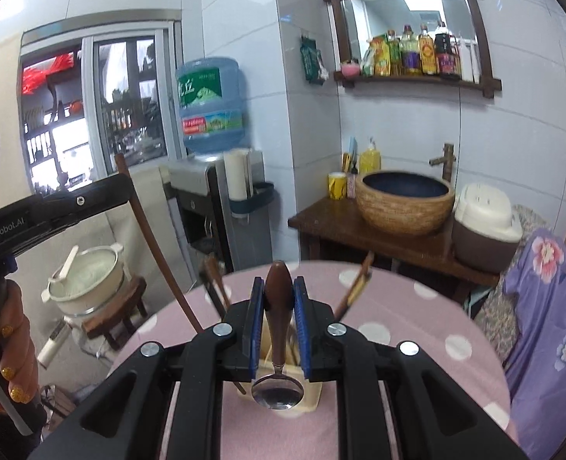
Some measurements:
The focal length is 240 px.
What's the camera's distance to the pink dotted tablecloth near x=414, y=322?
42.2 centimetres

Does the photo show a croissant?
No

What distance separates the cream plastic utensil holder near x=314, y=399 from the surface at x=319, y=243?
66.8 centimetres

